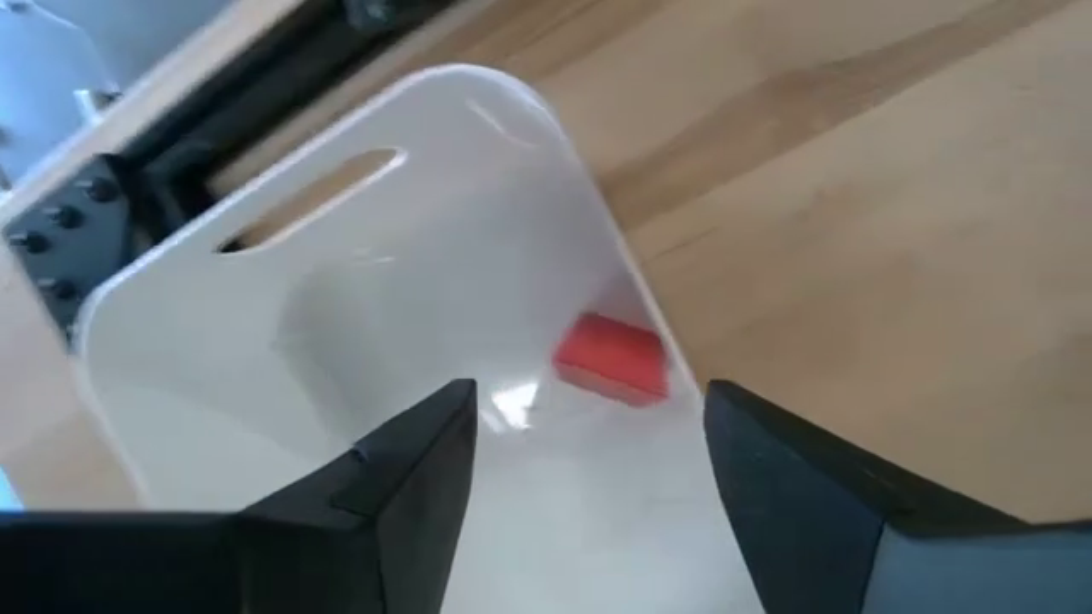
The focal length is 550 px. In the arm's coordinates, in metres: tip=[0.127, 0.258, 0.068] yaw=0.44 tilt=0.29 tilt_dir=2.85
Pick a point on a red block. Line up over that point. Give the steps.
Red block: pixel (609, 357)
Going straight down, the gripper lands at: (631, 337)
Gap right in the picture ≈ -0.006 m
Gap up in the picture ≈ -0.005 m
Picture right, in the arm's axes = (cos(yaw), sin(yaw)) = (cos(0.44), sin(0.44)) = (0.905, 0.426)
Picture up, in the arm's axes = (-sin(yaw), cos(yaw)) = (-0.426, 0.905)
Move = gap right × picture right + gap up × picture up = -0.006 × (0.905, 0.426) + (-0.005) × (-0.426, 0.905) = (-0.003, -0.007) m
New position = tip + move = (0.127, 0.258) + (-0.003, -0.007) = (0.124, 0.251) m
Length of the move = √((-0.003)² + (-0.007)²) = 0.008 m
Lined up before moving (within 0.02 m)? 0.008 < 0.02, so yes
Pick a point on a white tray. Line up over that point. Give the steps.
White tray: pixel (307, 307)
Going straight down, the gripper lands at: (631, 337)
Gap right in the picture ≈ -0.126 m
Gap up in the picture ≈ 0.004 m
Picture right, in the arm's axes = (cos(yaw), sin(yaw)) = (cos(0.44), sin(0.44)) = (0.905, 0.426)
Picture up, in the arm's axes = (-sin(yaw), cos(yaw)) = (-0.426, 0.905)
Move = gap right × picture right + gap up × picture up = -0.126 × (0.905, 0.426) + 0.004 × (-0.426, 0.905) = (-0.116, -0.050) m
New position = tip + move = (0.127, 0.258) + (-0.116, -0.050) = (0.011, 0.208) m
Length of the move = √((-0.116)² + (-0.050)²) = 0.126 m
Lined up before moving (within 0.02 m)? 0.126 ≥ 0.02, so no
